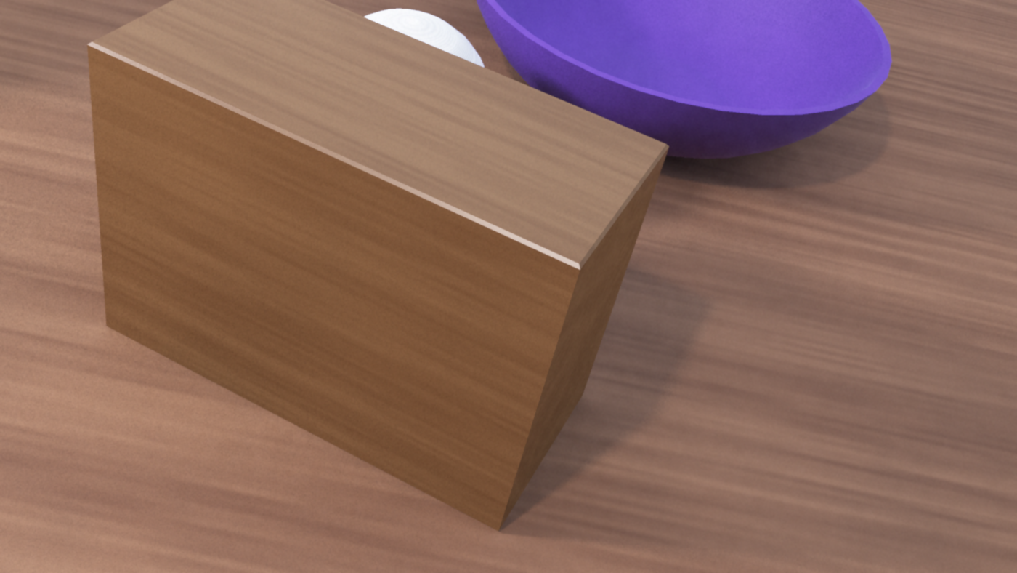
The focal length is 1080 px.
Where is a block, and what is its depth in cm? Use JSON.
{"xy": [362, 233], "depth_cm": 22.4}
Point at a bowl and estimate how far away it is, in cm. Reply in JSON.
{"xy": [699, 65], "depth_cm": 45.1}
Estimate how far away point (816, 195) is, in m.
0.400
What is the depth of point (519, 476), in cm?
25.0
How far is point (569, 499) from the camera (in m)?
0.271
